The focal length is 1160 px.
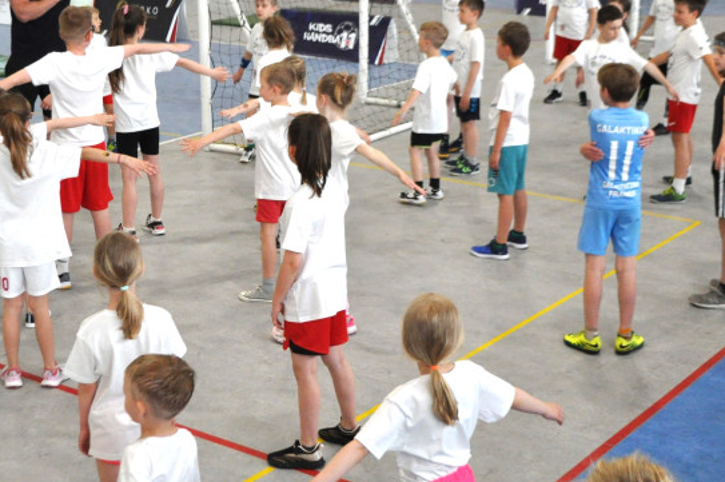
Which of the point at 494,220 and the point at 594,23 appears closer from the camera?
the point at 494,220

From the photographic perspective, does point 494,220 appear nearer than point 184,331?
No

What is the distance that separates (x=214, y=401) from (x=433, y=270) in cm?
251

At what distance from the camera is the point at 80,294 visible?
313 inches

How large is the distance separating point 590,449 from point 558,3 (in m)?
8.06

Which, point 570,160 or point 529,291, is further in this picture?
point 570,160

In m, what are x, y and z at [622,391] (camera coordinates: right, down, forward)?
(1.44, 0.83, 6.52)

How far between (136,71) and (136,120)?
39 cm

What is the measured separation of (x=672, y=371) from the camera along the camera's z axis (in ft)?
22.3

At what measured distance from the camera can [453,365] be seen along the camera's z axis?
390cm

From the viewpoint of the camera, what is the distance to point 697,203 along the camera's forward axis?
10030 mm

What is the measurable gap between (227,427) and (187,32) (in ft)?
42.3

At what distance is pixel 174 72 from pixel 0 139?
1047 cm

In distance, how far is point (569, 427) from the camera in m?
6.09

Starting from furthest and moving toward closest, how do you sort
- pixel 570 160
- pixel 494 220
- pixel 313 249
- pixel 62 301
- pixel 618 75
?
1. pixel 570 160
2. pixel 494 220
3. pixel 62 301
4. pixel 618 75
5. pixel 313 249

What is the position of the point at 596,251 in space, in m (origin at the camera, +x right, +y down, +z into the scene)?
(1.35, 0.06, 6.81)

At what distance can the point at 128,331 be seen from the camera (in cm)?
429

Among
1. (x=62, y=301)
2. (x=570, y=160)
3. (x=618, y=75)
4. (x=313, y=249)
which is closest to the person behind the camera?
(x=313, y=249)

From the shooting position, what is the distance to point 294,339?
537 cm

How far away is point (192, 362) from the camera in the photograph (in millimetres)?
6859

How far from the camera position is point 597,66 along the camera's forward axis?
985cm

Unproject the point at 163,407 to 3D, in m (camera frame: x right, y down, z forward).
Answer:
(-0.62, 0.52, 3.60)

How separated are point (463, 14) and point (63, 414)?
18.0 ft
